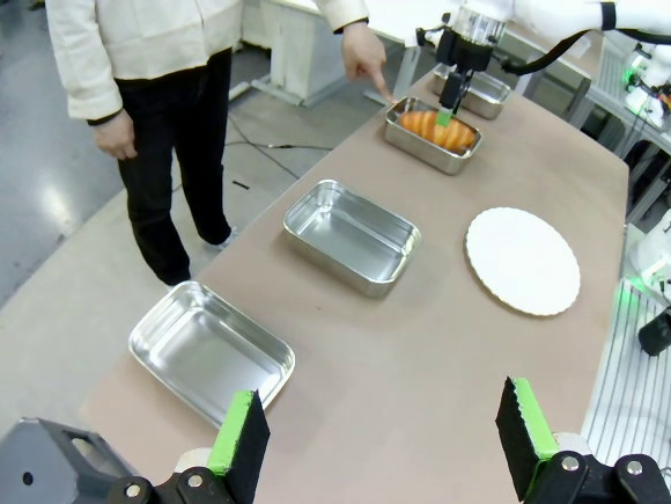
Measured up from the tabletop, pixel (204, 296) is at 3.8 centimetres.
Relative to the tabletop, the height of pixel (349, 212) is 2.1 centimetres.
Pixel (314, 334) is 0.0 centimetres above the tabletop.
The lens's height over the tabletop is 51.1 centimetres.
